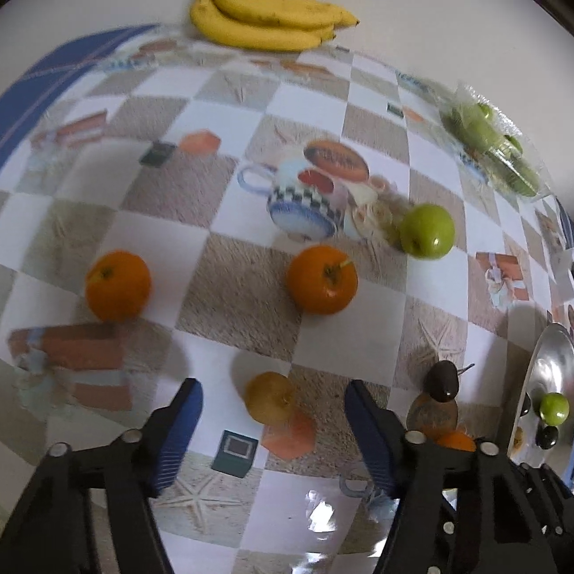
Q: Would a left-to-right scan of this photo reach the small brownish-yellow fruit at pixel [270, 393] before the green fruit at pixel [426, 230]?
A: yes
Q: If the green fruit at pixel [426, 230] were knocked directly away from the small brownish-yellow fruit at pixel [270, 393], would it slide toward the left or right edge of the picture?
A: right
